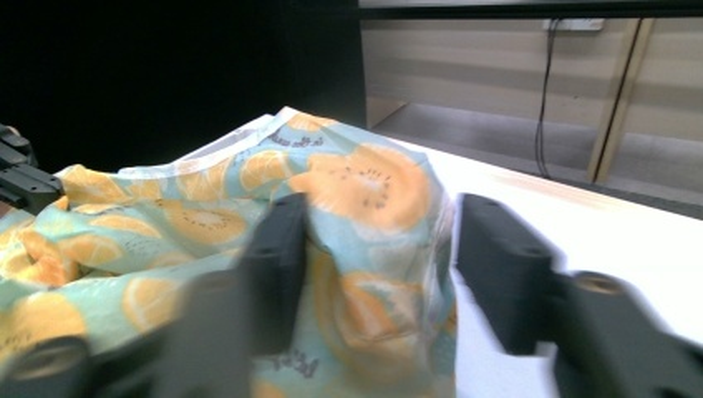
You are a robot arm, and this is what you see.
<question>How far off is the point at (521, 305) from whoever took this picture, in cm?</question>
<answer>7.3cm</answer>
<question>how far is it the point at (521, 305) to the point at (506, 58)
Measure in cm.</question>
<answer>147.4cm</answer>
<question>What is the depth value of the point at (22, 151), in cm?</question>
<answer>25.3cm</answer>
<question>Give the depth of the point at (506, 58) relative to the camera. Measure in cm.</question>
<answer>132.9cm</answer>
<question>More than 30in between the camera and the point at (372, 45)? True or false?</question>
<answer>true</answer>
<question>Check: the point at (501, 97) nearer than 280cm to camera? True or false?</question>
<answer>true</answer>
